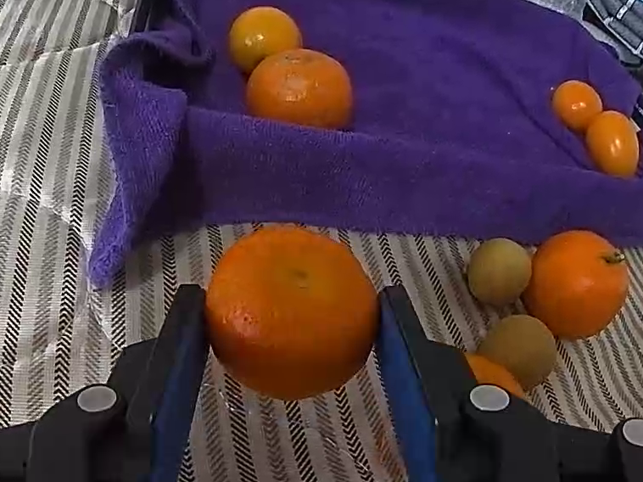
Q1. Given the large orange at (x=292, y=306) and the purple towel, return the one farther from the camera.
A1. the purple towel

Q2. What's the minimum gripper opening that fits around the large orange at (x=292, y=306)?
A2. 3.7 cm

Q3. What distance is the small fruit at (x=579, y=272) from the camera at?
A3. 16.2 cm

